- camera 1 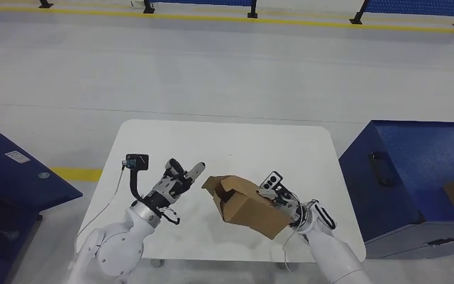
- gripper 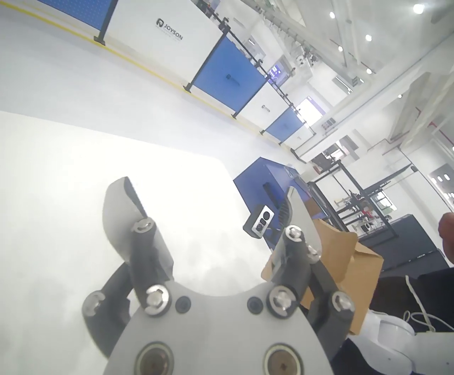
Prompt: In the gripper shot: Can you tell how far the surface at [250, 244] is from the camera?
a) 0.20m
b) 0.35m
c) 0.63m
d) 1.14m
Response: c

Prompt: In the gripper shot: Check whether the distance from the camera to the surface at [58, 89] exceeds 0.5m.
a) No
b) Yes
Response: b

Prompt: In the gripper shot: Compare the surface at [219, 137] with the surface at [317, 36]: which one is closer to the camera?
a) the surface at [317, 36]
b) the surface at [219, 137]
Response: b

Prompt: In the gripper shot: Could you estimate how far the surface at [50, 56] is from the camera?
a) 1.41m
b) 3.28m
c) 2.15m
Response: a

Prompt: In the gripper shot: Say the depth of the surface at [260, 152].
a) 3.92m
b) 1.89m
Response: a

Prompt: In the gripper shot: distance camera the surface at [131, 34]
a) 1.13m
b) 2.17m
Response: b

